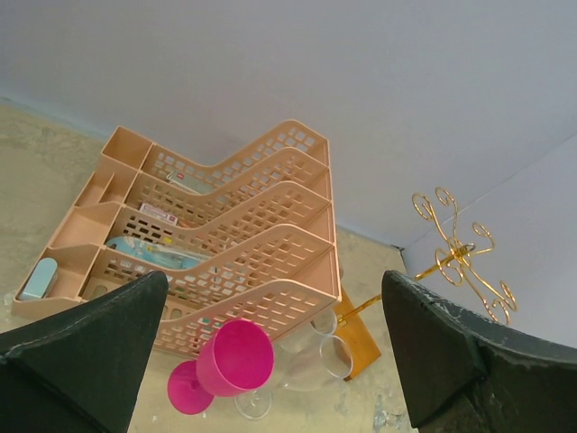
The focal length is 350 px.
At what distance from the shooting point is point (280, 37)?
59.5 cm

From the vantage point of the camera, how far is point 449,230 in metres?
1.029

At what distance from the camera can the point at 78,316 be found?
9.2cm

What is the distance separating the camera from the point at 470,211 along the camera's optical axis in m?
1.003

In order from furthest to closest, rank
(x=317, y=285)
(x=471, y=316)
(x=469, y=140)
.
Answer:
(x=469, y=140) > (x=317, y=285) > (x=471, y=316)

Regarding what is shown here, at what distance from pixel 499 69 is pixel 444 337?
2.528 ft

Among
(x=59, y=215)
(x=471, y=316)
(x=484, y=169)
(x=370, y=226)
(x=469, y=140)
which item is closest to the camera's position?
(x=471, y=316)

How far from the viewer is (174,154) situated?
25.75 inches

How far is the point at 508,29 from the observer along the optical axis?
62.3cm

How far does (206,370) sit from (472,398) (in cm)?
38.5

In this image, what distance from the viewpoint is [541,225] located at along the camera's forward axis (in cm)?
84.0

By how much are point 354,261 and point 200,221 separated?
0.449m

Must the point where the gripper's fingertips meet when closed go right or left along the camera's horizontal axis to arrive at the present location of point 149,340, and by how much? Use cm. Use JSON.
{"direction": "left", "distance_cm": 4.5}

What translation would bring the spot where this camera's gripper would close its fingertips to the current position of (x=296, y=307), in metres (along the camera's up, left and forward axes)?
(-0.079, -0.012, 0.269)

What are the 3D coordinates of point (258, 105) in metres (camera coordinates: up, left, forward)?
(0.225, 0.069, 0.695)

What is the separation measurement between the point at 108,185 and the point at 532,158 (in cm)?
97.3

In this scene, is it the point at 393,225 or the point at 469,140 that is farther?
the point at 393,225

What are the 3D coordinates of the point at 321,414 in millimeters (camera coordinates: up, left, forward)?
(-347, -51, 620)

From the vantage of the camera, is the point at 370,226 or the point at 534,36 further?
the point at 370,226

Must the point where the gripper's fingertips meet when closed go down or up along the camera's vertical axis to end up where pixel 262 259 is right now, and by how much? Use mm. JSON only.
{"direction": "down", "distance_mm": 30}

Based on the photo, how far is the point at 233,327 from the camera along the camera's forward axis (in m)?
0.442

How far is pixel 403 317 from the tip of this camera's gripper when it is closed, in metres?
0.055

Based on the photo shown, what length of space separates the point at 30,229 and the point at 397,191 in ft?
2.606

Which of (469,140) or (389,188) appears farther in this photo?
(389,188)

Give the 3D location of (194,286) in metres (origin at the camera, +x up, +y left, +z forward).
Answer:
(-0.102, 0.152, 0.538)

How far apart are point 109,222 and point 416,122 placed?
635mm

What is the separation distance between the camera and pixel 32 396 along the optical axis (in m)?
0.071
